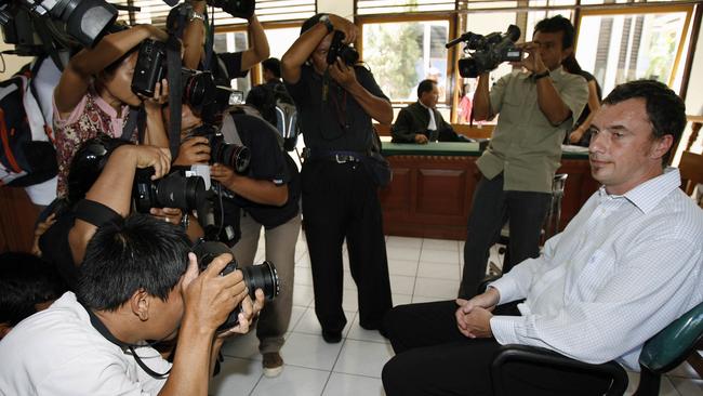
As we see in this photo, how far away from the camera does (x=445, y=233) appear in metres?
3.88

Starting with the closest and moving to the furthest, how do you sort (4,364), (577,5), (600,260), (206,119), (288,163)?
(4,364), (600,260), (206,119), (288,163), (577,5)

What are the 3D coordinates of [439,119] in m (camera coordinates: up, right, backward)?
(0.89, 1.00, -4.68)

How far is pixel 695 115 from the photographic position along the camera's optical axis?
4.75 m

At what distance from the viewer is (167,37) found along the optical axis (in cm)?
127

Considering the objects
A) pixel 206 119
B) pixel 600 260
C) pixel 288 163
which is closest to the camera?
pixel 600 260

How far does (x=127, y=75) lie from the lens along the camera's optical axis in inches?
50.8

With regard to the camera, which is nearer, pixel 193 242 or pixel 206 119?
pixel 193 242

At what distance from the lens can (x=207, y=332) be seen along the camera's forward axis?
33.8 inches

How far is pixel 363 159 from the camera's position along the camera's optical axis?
6.91ft

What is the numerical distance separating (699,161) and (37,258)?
3812 millimetres

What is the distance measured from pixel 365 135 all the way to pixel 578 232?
107 cm

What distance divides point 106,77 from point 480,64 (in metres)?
1.70

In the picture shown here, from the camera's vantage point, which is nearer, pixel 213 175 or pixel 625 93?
pixel 625 93

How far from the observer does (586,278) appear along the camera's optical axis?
1.24 meters

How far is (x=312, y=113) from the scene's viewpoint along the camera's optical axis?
2059 mm

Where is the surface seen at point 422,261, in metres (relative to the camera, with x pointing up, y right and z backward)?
(-0.53, 0.59, -3.43)

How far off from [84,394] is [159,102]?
882 millimetres

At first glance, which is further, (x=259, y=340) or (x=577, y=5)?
(x=577, y=5)

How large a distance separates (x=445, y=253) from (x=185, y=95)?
2760 mm

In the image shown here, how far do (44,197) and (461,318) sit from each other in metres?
1.77

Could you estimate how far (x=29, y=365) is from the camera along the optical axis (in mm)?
782

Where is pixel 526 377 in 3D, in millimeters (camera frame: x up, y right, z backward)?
(-538, 525, -1234)
